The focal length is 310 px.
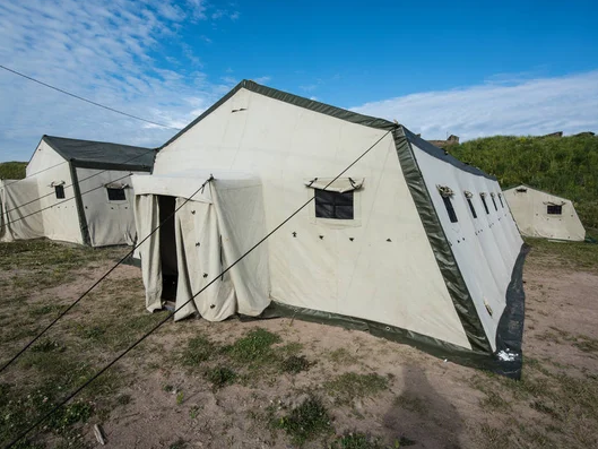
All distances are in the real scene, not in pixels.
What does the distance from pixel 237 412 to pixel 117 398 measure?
1494 millimetres

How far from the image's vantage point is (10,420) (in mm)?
3288

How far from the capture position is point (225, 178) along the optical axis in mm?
5554

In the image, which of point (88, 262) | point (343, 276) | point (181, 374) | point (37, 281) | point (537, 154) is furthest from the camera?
point (537, 154)

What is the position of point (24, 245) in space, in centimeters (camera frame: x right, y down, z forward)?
(-1041, 82, 1161)

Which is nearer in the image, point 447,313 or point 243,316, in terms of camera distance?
point 447,313

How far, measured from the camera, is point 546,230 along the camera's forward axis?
549 inches

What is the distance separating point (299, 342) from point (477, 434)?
8.46 ft

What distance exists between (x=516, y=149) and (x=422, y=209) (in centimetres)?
2675

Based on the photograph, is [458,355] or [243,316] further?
[243,316]

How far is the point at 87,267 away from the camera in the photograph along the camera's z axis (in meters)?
9.20

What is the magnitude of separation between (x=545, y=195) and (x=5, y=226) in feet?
73.2

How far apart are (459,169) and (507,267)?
9.23ft

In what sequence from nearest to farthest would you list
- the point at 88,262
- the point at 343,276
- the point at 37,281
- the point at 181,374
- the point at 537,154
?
the point at 181,374 → the point at 343,276 → the point at 37,281 → the point at 88,262 → the point at 537,154

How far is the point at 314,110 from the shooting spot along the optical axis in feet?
17.9

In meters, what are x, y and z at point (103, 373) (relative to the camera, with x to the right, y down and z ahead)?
(-2.62, 2.00, 4.13)

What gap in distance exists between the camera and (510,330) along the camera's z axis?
17.9ft

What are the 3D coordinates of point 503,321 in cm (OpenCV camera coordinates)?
(355, 169, 560)

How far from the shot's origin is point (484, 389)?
13.1 feet

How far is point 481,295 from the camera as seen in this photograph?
16.2ft

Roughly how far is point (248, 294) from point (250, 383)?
1827mm

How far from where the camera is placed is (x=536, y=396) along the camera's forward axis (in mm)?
3879

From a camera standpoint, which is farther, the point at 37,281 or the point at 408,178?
the point at 37,281
